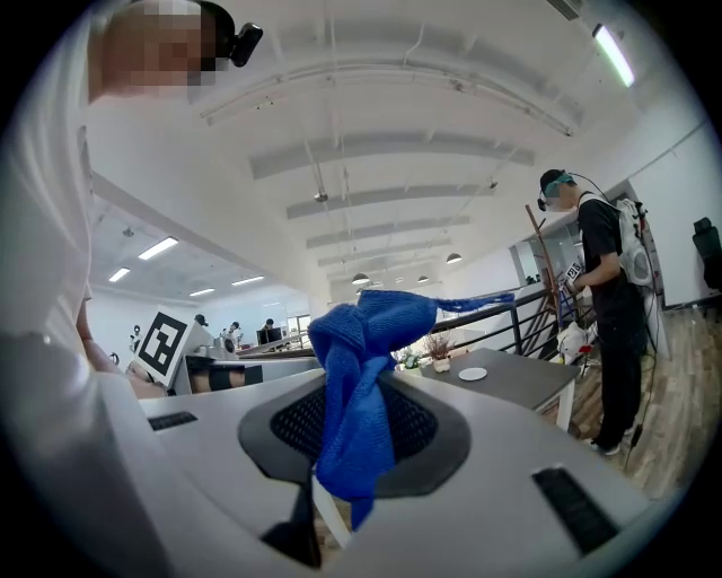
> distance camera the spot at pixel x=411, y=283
7.72 m
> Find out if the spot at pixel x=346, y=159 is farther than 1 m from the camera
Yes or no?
yes
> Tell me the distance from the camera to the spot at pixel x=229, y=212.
1.74 m
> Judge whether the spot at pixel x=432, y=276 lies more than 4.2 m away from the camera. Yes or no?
yes
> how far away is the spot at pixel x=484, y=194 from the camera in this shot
3.75 m
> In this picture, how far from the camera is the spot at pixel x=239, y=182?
1.95 m
